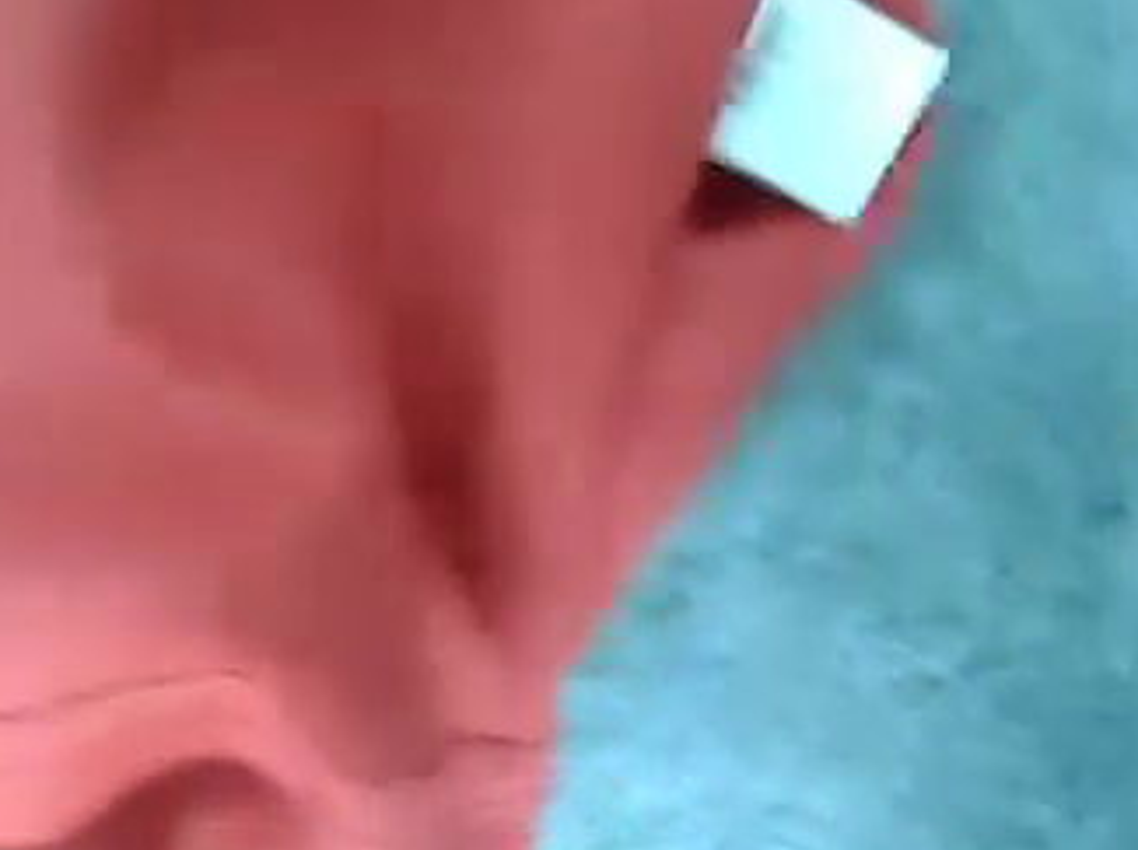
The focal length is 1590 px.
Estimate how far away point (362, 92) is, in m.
0.123
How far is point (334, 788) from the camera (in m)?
0.151
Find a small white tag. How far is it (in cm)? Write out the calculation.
Location: (831, 96)
Endpoints: (773, 186), (866, 6)
Size in pixels = √((866 - 773)² + (186 - 6)²) = 203 px
Physical size ≈ 1.5 cm
Depth = focal length × physical size / size in pixels = 1590 × 1.5 / 203 = 11.7 cm
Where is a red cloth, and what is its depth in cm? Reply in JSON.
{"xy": [190, 306], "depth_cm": 13.1}
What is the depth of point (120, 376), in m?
0.133
